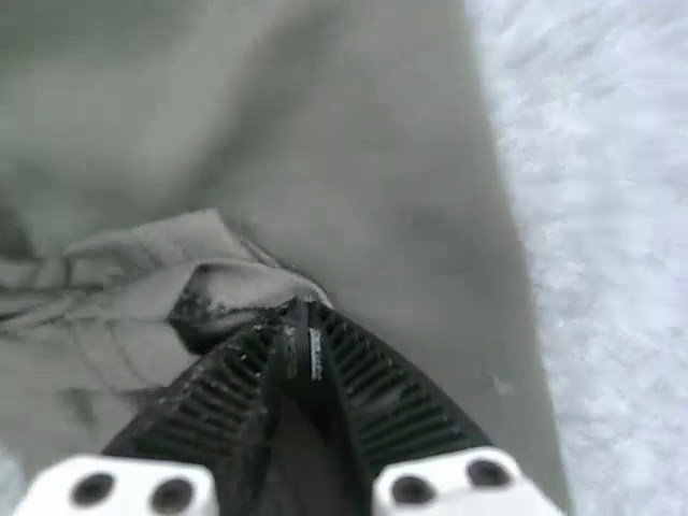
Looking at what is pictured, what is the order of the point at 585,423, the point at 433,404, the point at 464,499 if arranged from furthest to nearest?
the point at 585,423
the point at 433,404
the point at 464,499

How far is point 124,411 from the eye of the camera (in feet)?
0.40

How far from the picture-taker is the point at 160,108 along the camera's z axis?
0.351 feet

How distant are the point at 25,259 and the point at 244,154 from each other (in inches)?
2.25

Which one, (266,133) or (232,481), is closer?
(232,481)

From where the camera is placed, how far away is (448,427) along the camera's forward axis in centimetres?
8.9

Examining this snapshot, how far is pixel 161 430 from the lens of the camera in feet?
0.28

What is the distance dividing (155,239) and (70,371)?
0.127ft

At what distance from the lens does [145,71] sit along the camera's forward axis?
105 mm

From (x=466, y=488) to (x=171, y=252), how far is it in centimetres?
8.0

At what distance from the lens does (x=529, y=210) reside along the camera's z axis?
129mm

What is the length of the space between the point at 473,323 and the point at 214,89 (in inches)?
3.36

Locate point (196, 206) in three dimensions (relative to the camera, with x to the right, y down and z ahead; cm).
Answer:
(-3.3, -1.0, 11.5)

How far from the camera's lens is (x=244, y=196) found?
0.378 ft

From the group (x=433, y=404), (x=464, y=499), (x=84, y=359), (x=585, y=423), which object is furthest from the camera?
(x=585, y=423)

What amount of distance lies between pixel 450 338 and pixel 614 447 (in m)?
0.09

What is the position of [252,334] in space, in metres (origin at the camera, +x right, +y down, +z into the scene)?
(-0.020, 0.019, 0.113)

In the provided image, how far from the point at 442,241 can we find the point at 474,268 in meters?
0.01

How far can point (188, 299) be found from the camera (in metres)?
0.12

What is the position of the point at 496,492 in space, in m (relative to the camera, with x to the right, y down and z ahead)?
(0.024, 0.036, 0.074)

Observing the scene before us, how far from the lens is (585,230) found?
0.439 ft

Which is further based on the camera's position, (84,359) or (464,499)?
(84,359)

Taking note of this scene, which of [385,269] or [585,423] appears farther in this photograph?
[585,423]
